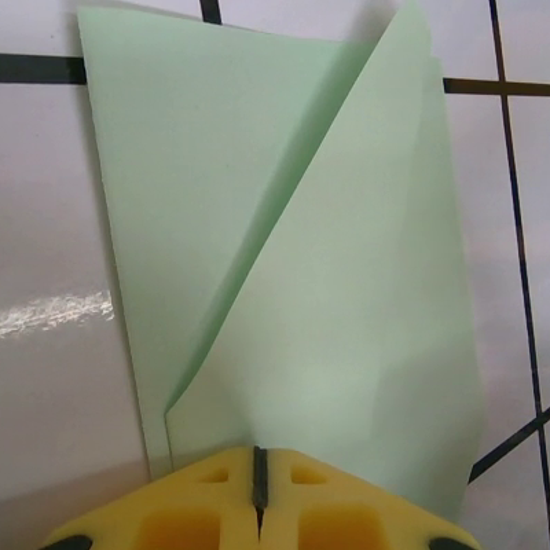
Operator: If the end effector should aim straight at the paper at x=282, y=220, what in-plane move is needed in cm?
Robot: right: 0cm, up: 4cm
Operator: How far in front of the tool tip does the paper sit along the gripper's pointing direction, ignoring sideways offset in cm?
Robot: 3cm
